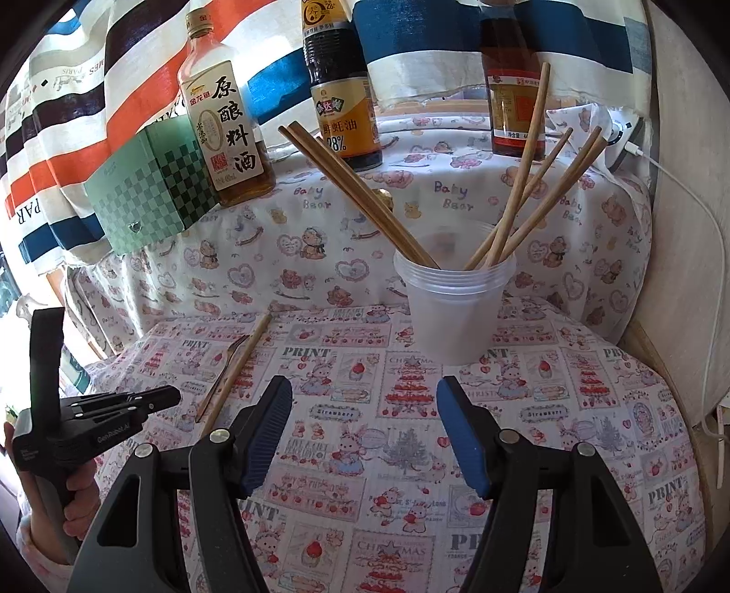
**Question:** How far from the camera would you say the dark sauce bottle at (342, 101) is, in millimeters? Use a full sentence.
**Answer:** In camera coordinates, the dark sauce bottle at (342, 101) has a depth of 210 mm.

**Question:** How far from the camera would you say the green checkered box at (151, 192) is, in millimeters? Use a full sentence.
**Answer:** In camera coordinates, the green checkered box at (151, 192) has a depth of 221 mm.

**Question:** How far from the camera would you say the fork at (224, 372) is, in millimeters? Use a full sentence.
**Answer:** In camera coordinates, the fork at (224, 372) has a depth of 279 mm.

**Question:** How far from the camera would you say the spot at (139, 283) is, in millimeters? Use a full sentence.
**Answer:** In camera coordinates, the spot at (139, 283) has a depth of 336 mm.

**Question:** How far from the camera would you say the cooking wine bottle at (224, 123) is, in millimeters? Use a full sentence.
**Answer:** In camera coordinates, the cooking wine bottle at (224, 123) has a depth of 211 mm.

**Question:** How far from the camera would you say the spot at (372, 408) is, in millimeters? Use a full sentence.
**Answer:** In camera coordinates, the spot at (372, 408) has a depth of 221 mm.

